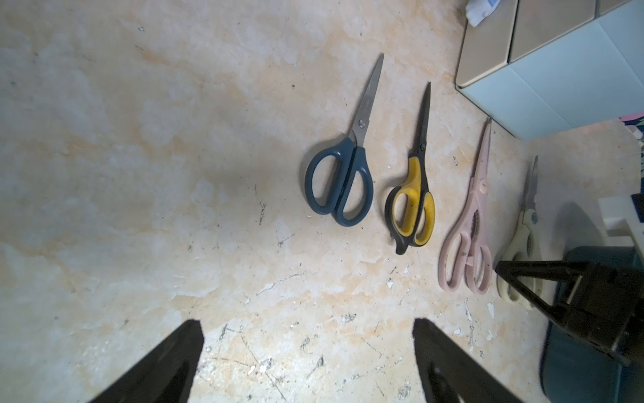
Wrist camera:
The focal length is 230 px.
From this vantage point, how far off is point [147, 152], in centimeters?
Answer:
I'd estimate 15.0 cm.
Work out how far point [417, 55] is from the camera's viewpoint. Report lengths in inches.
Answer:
Point [417, 55] sits about 9.7 in away.
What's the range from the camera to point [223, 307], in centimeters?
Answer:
16.3 cm, roughly.
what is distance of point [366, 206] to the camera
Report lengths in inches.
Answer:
Around 8.0 in.
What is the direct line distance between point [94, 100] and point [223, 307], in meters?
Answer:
I'd say 0.151 m.
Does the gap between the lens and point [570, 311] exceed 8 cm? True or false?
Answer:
True
